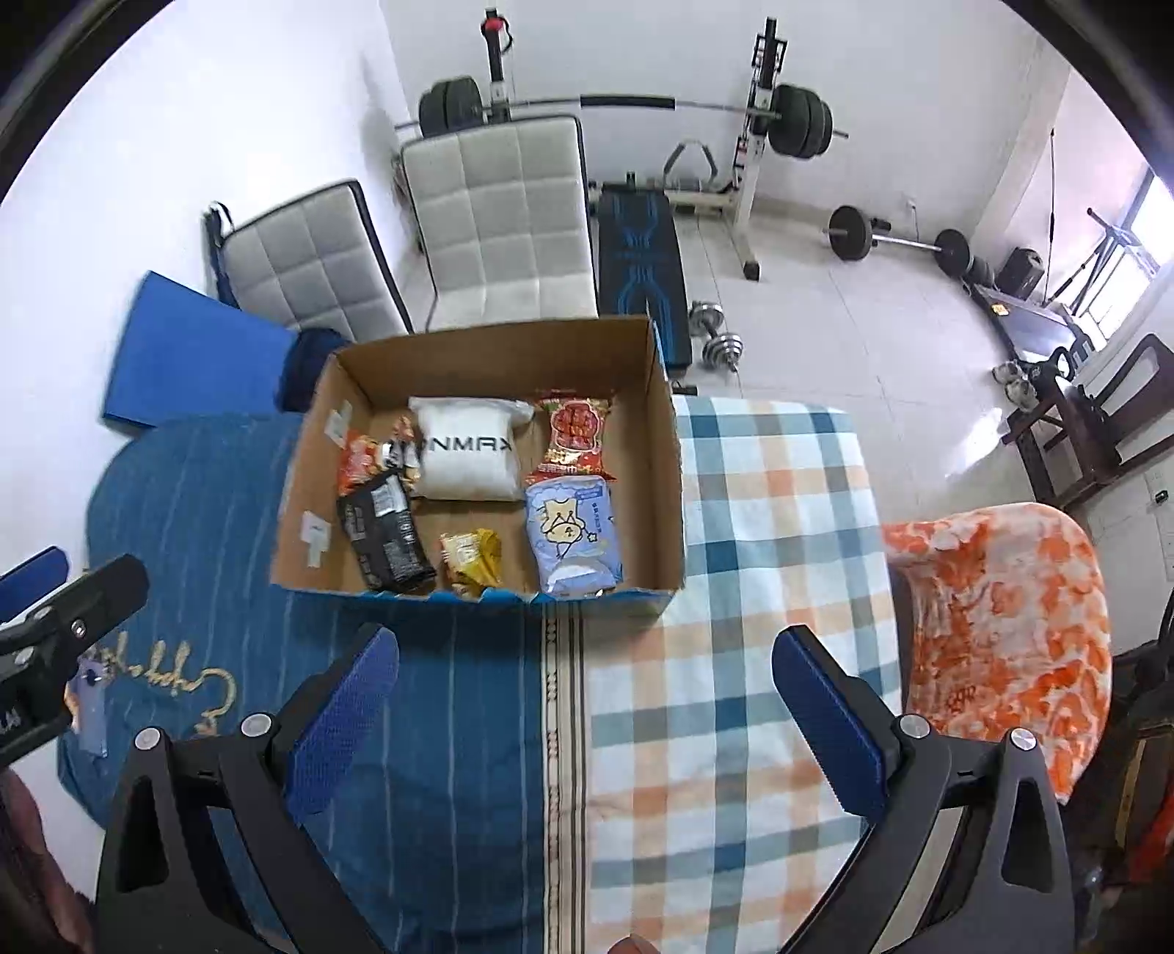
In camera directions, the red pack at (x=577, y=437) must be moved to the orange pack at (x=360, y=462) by 22.0 cm left, 2.1 cm down and 0.7 cm back.
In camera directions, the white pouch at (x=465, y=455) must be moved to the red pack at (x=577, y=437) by 10.3 cm right, 1.8 cm up and 2.0 cm forward.
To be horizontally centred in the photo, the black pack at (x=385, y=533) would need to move right.
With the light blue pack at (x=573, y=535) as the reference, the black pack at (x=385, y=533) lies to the left in the picture.
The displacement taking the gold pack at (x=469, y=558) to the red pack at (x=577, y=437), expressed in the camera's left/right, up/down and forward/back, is 8.7 cm right, 10.7 cm up and 6.4 cm forward.
